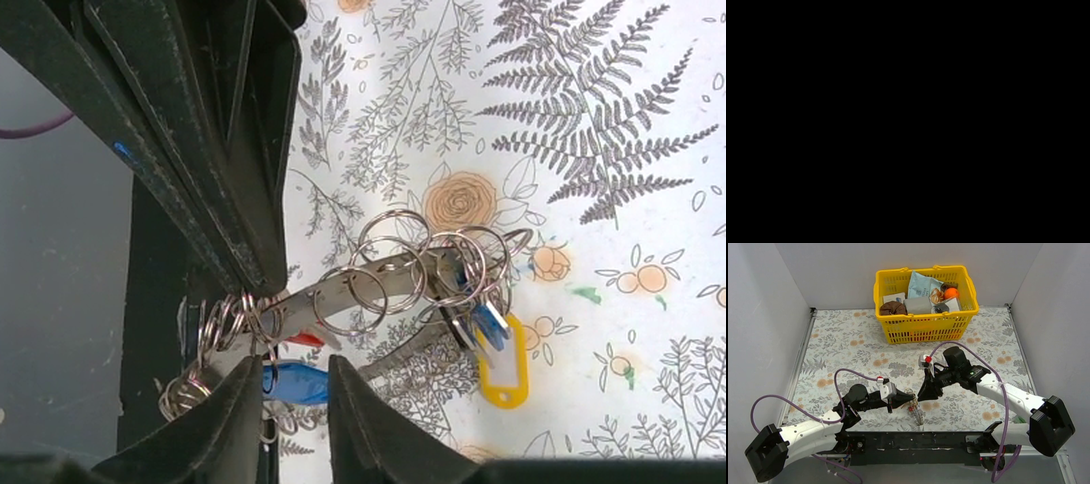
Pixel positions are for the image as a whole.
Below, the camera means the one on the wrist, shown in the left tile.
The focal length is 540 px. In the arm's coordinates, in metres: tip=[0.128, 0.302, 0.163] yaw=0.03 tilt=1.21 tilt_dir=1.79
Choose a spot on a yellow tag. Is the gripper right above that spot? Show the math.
Yellow tag: pixel (501, 371)
Where the gripper would land: (422, 412)
Offset right in the picture ≈ 0.042 m
Offset up in the picture ≈ 0.018 m
Picture right, in the arm's axes = (cos(yaw), sin(yaw)) = (cos(0.03), sin(0.03)) = (1.000, 0.030)
Picture up, in the arm's axes = (-sin(yaw), cos(yaw)) = (-0.030, 1.000)
Move = offset right * picture right + offset up * picture up = 0.042 * (1.000, 0.030) + 0.018 * (-0.030, 1.000) = (0.041, 0.019) m
New position = tip + move = (0.128, 0.302) + (0.041, 0.019) = (0.169, 0.321) m
Length of the move = sqrt(0.041^2 + 0.019^2) = 0.045 m
Lined up (within 0.02 m)? 0.045 >= 0.02, so no
